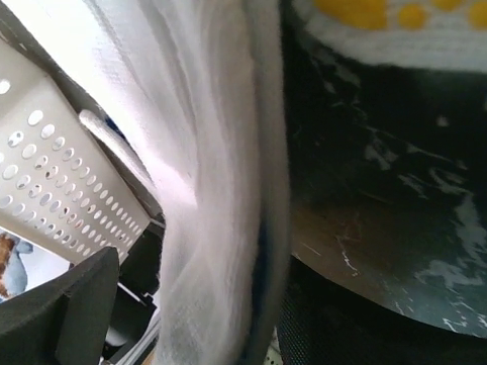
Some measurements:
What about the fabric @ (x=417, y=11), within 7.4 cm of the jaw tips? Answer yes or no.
No.
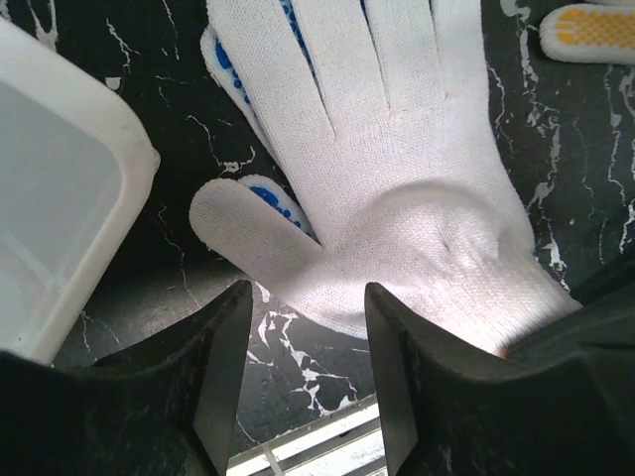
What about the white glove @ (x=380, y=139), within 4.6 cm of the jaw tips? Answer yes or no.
No.
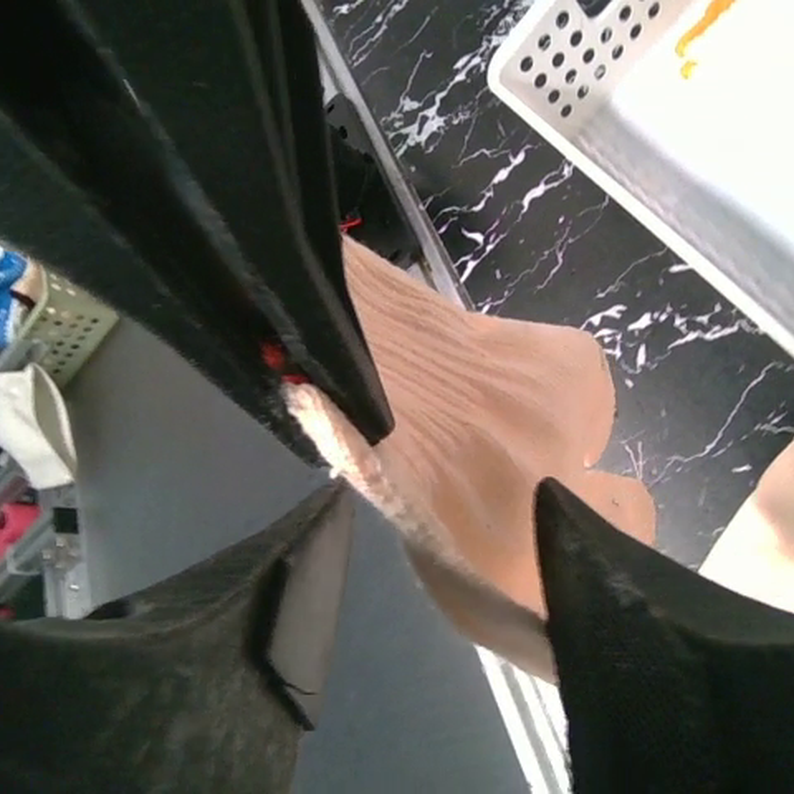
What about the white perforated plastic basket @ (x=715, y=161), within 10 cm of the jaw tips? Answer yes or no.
No.
